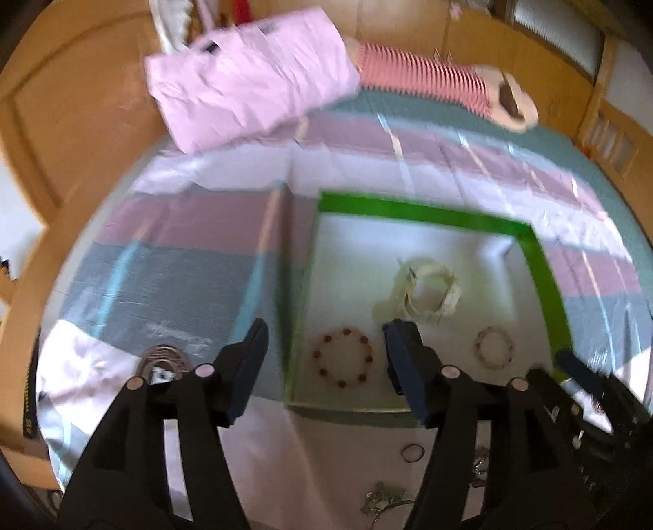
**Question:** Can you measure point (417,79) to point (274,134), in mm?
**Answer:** 613

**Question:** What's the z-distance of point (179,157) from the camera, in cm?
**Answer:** 43.5

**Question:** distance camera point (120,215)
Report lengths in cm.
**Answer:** 33.3

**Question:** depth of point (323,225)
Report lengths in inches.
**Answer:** 11.5

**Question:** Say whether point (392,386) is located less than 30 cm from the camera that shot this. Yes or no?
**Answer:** Yes.

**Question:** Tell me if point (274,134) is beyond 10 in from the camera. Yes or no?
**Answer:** Yes.

